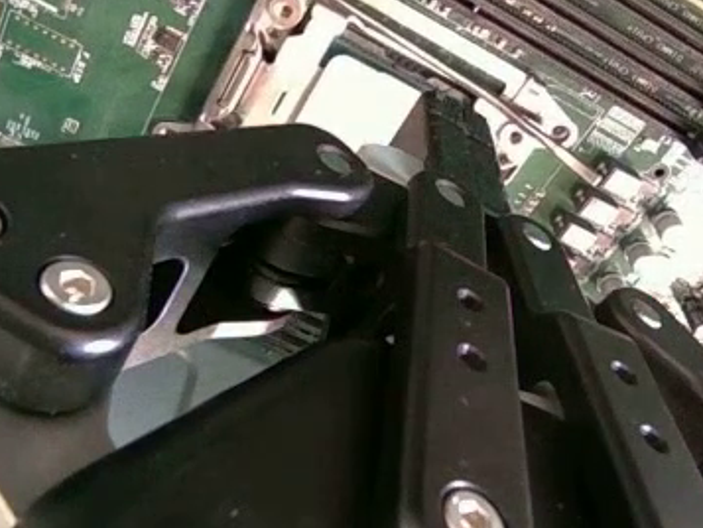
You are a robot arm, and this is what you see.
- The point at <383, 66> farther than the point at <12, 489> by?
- 13.2cm
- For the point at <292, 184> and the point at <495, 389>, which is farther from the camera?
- the point at <292, 184>
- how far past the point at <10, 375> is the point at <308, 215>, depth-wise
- 3.7cm
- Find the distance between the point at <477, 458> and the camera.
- 7.3cm
